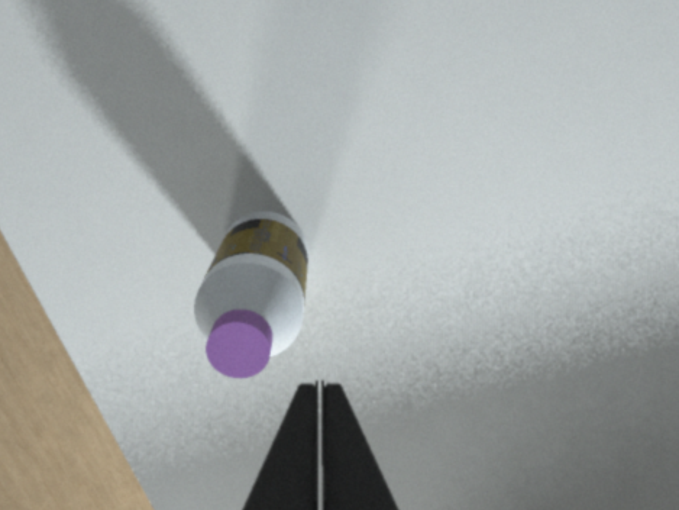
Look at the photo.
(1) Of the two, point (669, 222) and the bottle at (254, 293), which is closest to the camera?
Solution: bottle at (254, 293)
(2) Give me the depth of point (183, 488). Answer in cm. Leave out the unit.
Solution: 45.3
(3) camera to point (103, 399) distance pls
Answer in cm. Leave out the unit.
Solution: 42.0
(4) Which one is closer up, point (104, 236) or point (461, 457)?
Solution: point (104, 236)
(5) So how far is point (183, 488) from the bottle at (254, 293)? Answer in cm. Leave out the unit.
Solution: 25.3
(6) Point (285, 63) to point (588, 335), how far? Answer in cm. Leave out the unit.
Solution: 27.6
